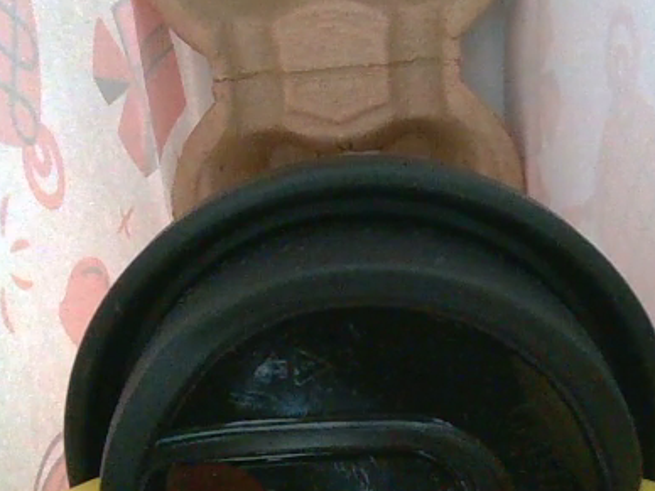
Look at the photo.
- What depth would a depth sensor at the camera report for the spot at pixel (433,346)? I need it in centimeters. Just the number.
= 7.7
- Tell me the distance from the viewpoint to the takeout coffee at (368,436). I need it in centimeters. Just the number.
= 7.7
- does the spot at pixel (524,312) sit closer to the lens than the spot at pixel (505,10) does
= Yes
- Distance of the takeout coffee at (368,436) relative to the spot at pixel (66,86)? I need it in centimeters. Just the number.
= 10.5
- Which of these is closer to the viewer: the spot at pixel (638,400) or the spot at pixel (66,86)?
= spot at pixel (638,400)
